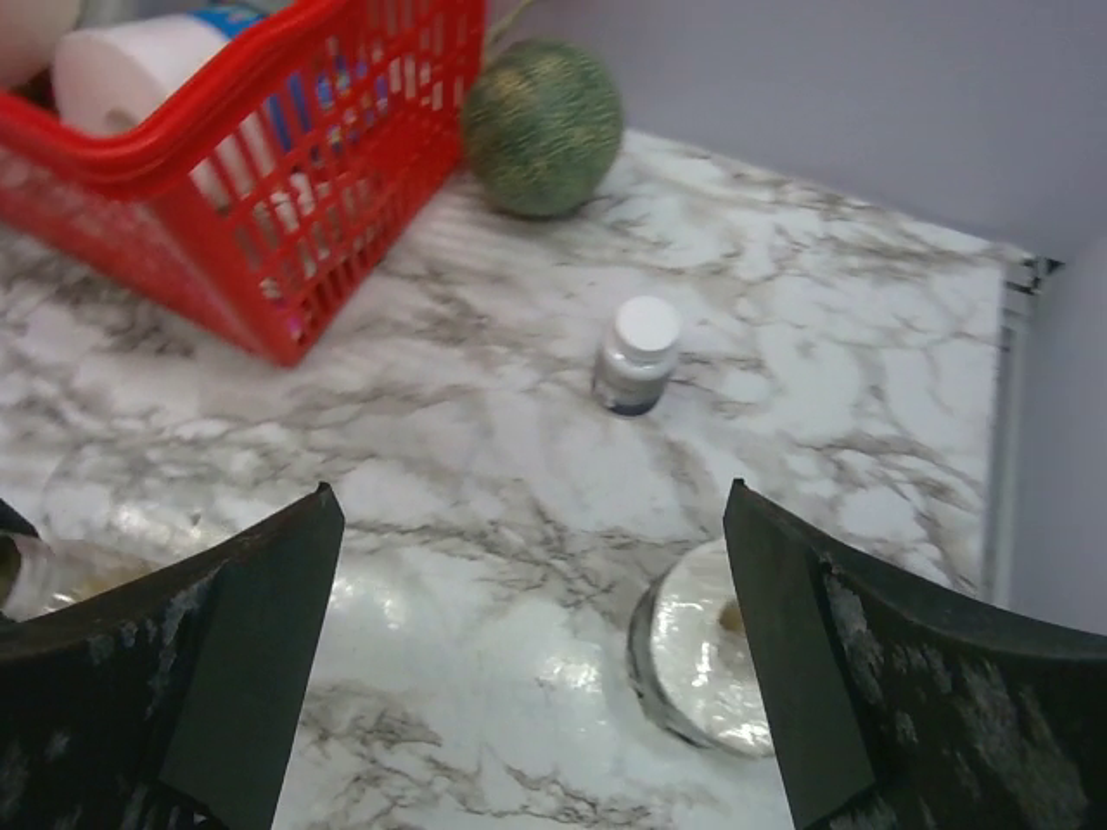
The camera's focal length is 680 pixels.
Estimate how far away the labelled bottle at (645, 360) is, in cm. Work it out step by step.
Real size ≈ 4.7 cm
Edges: (604, 339), (671, 373)
Apparent size = √((671 - 604)² + (373 - 339)²) = 75 px
Distance = focal length × real size / apparent size = 680 × 4.7 / 75 = 42.6 cm
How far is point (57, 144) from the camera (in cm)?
23.9
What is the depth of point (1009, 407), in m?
0.510
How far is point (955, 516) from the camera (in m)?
0.461
